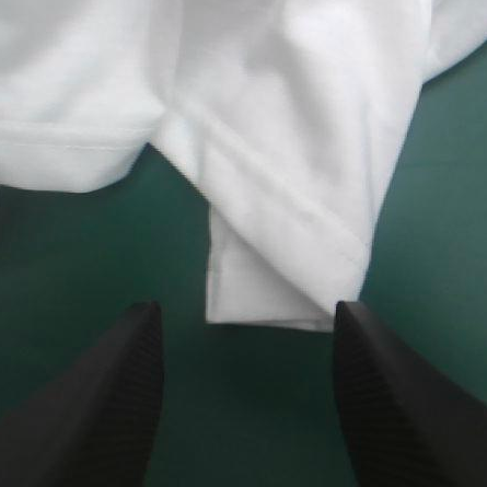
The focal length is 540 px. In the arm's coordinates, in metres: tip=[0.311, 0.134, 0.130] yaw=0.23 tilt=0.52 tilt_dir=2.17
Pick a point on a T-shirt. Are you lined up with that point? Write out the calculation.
T-shirt: pixel (262, 279)
Where the gripper would land: (270, 322)
Offset right in the picture ≈ -0.003 m
Offset up in the picture ≈ 0.013 m
Picture right, in the arm's axes = (cos(yaw), sin(yaw)) = (cos(0.23), sin(0.23)) = (0.974, 0.228)
Picture up, in the arm's axes = (-sin(yaw), cos(yaw)) = (-0.228, 0.974)
Move = offset right · picture right + offset up · picture up = -0.003 · (0.974, 0.228) + 0.013 · (-0.228, 0.974) = (-0.006, 0.012) m
Goal = tip + move = (0.311, 0.134) + (-0.006, 0.012) = (0.305, 0.146) m
Distance to move = √((-0.006)² + 0.012²) = 0.013 m
Lined up (within 0.02 m)? 0.013 < 0.02, so yes
